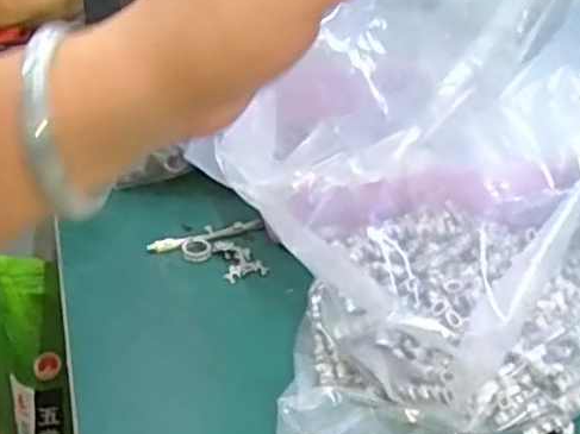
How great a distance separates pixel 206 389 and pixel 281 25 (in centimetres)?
29.6

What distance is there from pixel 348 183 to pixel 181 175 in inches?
13.70

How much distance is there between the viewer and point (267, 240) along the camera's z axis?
0.62 meters

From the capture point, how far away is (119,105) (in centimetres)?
23.3

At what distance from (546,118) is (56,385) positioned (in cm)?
53.2

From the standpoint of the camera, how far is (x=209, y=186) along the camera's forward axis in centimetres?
66.3

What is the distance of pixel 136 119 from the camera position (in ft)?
0.77

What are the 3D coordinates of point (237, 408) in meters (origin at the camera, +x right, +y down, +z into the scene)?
(-0.033, 0.116, 0.456)

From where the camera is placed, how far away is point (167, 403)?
0.46 meters

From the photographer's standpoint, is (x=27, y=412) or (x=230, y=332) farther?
(x=27, y=412)

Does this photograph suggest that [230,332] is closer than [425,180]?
Yes

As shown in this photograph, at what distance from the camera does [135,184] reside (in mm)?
668

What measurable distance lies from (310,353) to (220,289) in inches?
3.88

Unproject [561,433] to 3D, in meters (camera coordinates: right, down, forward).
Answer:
(0.154, 0.124, 0.454)

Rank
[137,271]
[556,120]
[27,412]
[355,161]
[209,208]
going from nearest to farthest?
[355,161] → [556,120] → [137,271] → [209,208] → [27,412]

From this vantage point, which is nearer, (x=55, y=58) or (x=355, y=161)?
(x=55, y=58)

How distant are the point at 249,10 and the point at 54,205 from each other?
9.4 cm

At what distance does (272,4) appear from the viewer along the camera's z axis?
0.22 m

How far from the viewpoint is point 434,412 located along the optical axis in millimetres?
442

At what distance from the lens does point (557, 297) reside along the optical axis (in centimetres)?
52.5

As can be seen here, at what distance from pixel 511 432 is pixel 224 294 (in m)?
0.22

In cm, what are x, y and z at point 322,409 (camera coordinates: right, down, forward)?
(1.8, 11.3, 44.7)

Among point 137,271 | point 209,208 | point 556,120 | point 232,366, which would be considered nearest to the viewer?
point 556,120
